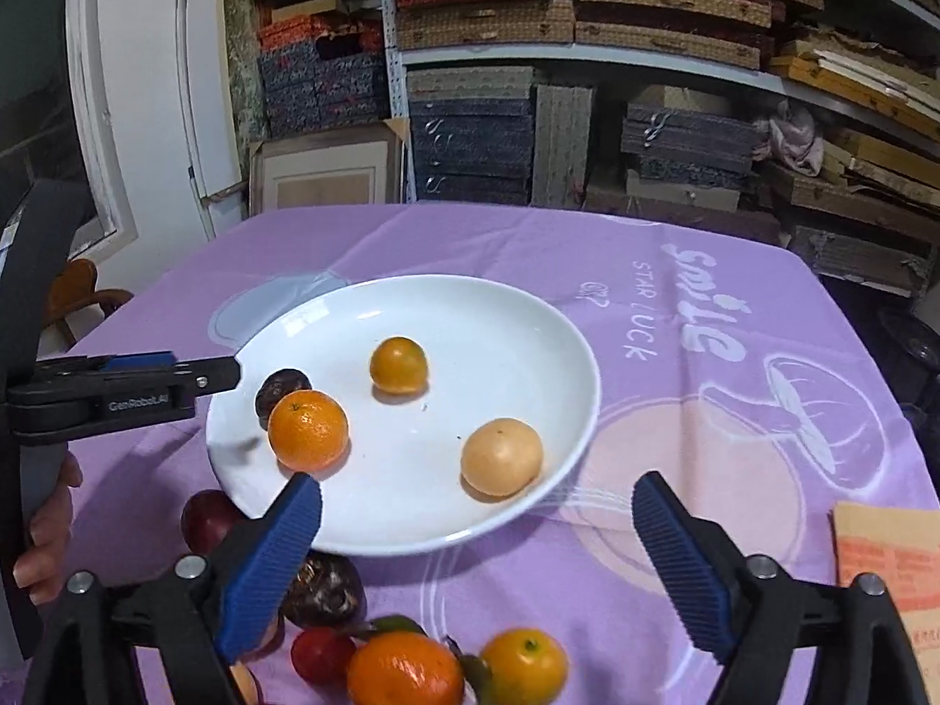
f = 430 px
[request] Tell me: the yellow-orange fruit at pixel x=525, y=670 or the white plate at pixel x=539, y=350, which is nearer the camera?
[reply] It looks like the yellow-orange fruit is nearer.
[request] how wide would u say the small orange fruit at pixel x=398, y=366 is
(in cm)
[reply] Around 4.1 centimeters, I'd say.
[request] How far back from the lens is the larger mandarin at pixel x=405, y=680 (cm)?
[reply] About 12.3 centimeters from the camera.
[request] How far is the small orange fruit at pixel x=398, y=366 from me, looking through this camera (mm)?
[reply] Depth: 286 millimeters.
